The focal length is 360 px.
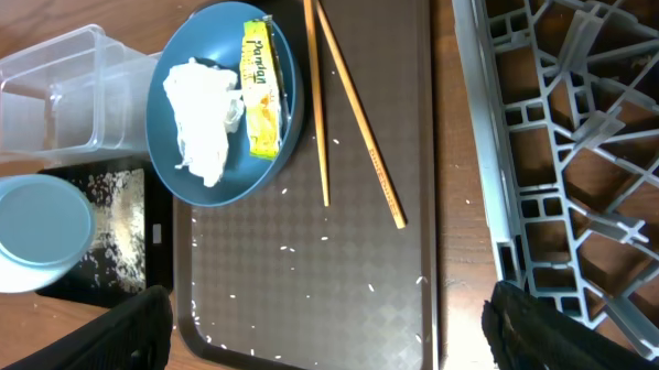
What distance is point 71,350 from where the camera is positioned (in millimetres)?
66

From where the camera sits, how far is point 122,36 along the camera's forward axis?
1.637 feet

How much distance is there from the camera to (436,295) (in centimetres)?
28.8

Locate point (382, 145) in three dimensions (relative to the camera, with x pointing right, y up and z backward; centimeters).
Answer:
(4.6, 3.4, -31.3)

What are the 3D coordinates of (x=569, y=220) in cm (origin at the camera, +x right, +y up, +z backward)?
(15.9, -2.4, -23.9)

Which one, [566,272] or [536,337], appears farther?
[566,272]

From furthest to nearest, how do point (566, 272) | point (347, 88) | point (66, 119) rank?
point (66, 119)
point (347, 88)
point (566, 272)

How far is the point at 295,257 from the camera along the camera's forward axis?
1.157 feet

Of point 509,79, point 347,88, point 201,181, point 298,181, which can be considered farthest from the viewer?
point 201,181

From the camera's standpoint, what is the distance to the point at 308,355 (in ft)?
1.126

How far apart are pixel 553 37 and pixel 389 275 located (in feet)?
0.717

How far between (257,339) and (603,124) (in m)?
0.346

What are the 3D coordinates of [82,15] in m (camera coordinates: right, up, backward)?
(-0.392, 0.268, -0.553)

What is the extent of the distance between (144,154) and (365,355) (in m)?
0.326

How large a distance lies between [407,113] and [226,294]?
0.889ft

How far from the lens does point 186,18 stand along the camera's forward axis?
0.439 metres

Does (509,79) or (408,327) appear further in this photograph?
(408,327)

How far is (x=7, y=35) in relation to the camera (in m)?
0.674

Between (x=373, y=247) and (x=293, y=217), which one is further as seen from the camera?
(x=293, y=217)

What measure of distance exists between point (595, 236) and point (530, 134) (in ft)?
0.264

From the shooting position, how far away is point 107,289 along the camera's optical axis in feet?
1.500

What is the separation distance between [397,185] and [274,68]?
0.154m

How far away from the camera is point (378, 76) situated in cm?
31.6
